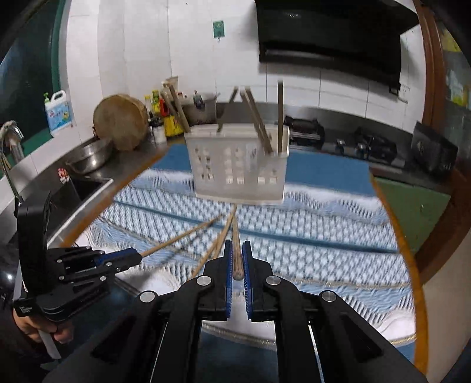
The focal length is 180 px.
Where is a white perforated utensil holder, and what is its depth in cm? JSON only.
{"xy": [231, 166], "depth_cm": 33.1}
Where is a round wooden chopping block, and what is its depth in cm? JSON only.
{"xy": [120, 117], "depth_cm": 66.8}
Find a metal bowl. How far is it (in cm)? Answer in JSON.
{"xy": [84, 160], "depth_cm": 56.5}
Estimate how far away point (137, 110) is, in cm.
63.7
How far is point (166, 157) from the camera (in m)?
0.587
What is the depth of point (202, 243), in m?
0.297
